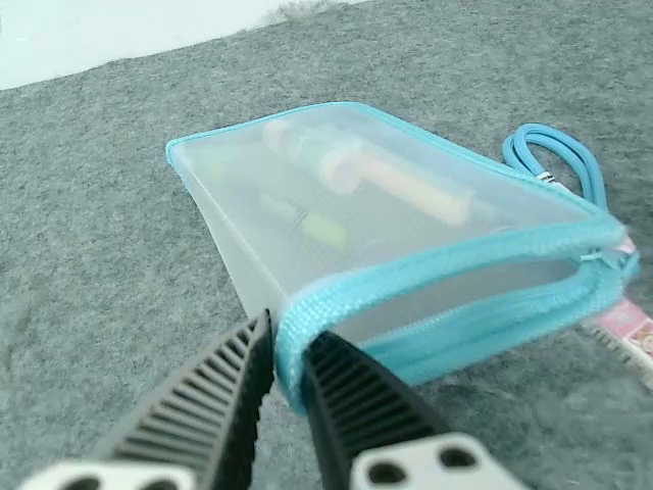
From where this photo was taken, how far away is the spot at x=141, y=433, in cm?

Close to 8.2 centimetres.

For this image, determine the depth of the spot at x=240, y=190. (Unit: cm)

Around 20.0 centimetres.

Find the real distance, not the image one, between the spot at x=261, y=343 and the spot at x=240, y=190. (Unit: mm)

They're about 102 millimetres apart.

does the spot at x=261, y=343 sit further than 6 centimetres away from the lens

yep

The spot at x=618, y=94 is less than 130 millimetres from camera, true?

nope

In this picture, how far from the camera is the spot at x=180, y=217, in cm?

Close to 27.3 centimetres.

